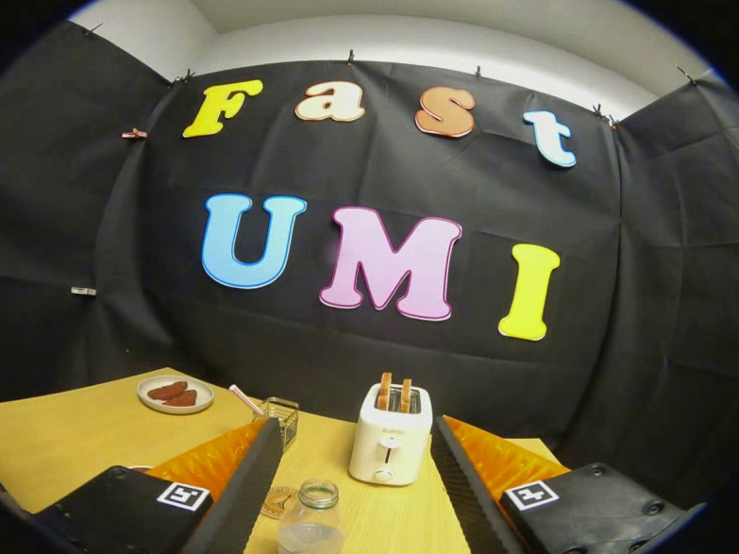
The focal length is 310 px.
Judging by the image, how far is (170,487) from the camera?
0.179 ft

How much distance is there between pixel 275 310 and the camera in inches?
31.37

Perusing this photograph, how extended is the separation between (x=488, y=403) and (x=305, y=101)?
120.6 centimetres

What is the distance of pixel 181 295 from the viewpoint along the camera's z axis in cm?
84.6

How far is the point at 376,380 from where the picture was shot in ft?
2.47

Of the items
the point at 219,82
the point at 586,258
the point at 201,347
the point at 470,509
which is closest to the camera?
the point at 470,509

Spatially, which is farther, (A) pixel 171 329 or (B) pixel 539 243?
(A) pixel 171 329

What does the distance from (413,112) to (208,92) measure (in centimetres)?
84.9

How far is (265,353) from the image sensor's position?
792mm

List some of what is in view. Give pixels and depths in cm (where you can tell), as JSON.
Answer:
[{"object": "wooden table", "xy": [60, 439]}, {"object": "white toaster", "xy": [390, 436], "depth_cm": 42.0}, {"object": "round brown coaster", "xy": [279, 503], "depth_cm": 29.7}, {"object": "small wire basket", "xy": [281, 415]}, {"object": "white plate", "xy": [176, 394], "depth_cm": 61.6}, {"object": "small clear bottle", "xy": [311, 531]}]

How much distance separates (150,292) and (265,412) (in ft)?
2.27

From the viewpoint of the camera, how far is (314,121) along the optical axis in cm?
85.7

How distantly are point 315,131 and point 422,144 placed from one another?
0.33 meters

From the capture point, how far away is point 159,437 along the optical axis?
0.43 metres

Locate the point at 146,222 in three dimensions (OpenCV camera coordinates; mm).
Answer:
(-796, -242, 887)

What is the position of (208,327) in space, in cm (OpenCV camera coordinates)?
(-48.3, 16.9, 82.5)

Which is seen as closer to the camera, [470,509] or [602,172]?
[470,509]

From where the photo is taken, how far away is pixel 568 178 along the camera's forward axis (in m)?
0.77
